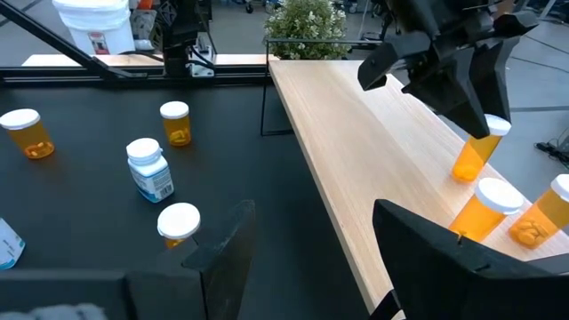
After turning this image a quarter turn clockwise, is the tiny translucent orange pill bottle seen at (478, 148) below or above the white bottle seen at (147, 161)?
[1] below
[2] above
1
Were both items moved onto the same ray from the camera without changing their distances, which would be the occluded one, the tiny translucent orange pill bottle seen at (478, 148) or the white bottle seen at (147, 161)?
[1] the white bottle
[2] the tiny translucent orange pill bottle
1
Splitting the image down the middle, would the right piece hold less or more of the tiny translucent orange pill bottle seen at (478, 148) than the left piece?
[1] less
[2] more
2
